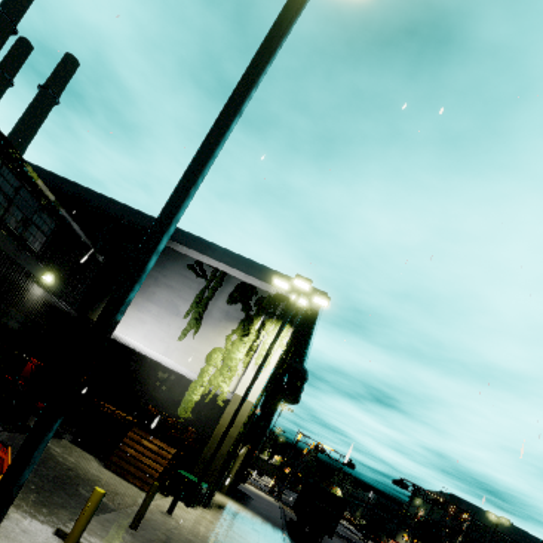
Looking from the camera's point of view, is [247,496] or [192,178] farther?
[247,496]

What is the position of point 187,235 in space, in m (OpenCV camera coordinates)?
(-4.14, -1.60, 22.71)

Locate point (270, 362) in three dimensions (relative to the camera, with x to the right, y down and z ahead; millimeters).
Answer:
(-165, 4100, 20750)

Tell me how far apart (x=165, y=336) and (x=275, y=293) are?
18.1ft

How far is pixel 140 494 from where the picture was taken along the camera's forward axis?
14.9 meters

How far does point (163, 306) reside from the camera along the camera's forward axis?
22.3m

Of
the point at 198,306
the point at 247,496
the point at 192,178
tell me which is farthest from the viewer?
the point at 247,496

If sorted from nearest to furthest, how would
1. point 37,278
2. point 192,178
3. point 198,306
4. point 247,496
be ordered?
point 192,178, point 37,278, point 198,306, point 247,496

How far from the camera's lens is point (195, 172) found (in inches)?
218

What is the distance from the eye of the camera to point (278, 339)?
63.0ft

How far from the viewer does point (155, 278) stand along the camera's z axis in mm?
22923

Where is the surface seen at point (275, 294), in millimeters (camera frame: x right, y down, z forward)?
(-12, 1175, 21938)

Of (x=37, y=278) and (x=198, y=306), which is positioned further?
(x=198, y=306)

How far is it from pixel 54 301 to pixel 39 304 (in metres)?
0.96

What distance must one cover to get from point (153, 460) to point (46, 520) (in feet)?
29.7

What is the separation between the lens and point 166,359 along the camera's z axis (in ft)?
72.0

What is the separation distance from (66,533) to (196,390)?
13073 millimetres

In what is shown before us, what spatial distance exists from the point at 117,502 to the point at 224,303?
37.7 ft

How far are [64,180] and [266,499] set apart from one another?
115 feet

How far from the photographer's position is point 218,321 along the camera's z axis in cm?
2204

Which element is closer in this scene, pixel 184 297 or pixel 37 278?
pixel 37 278

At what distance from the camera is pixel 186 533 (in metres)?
12.6

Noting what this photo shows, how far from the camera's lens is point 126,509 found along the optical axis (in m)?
11.4
